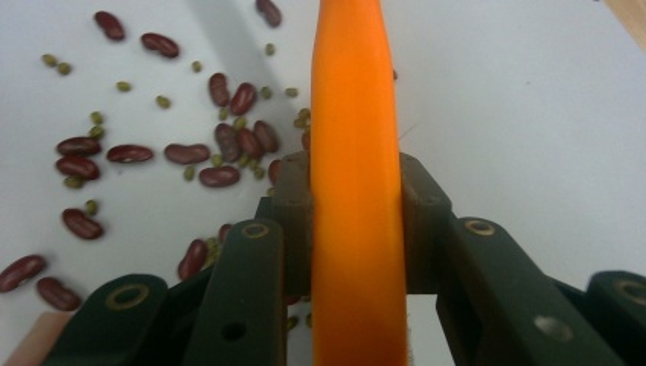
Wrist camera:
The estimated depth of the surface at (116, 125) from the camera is 132 millimeters.
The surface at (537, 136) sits 170 millimeters from the camera.
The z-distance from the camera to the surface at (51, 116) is 128 millimeters.
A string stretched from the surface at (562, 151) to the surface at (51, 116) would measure 236 millimeters.
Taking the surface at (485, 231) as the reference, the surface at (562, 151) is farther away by 104 millimeters.
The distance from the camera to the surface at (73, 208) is 122 millimeters.
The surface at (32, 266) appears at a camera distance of 113 millimeters.
